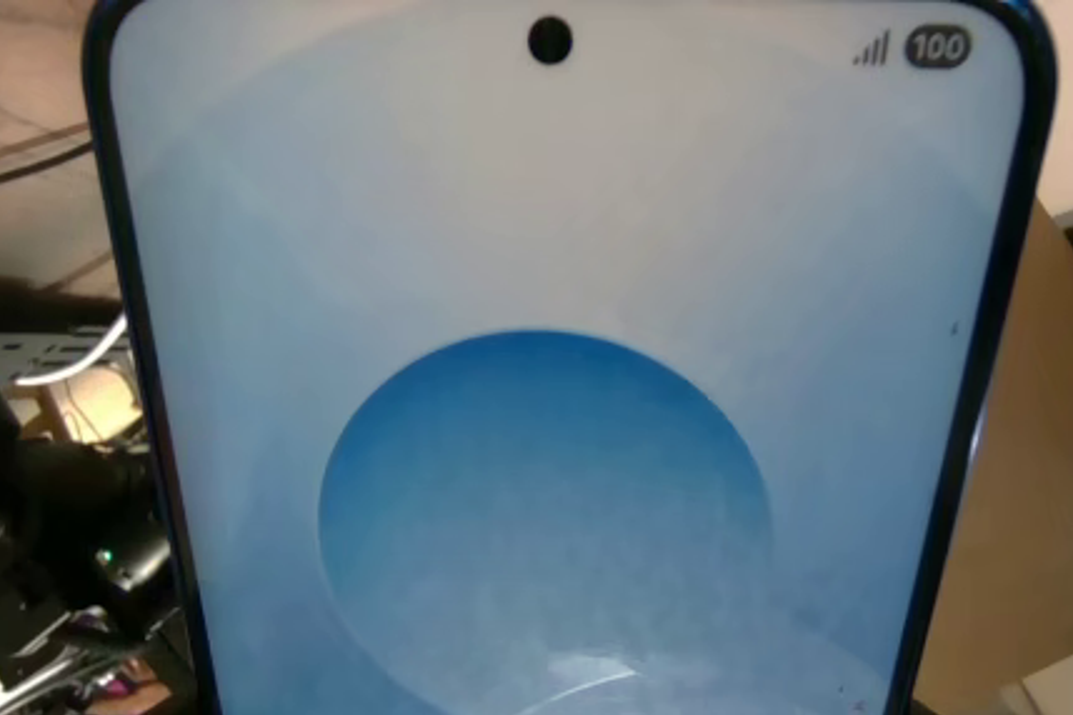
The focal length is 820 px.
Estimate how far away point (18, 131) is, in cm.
38.6
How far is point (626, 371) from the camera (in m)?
0.07
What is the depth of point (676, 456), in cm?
7.3
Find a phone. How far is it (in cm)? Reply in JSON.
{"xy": [566, 253], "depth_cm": 6.7}
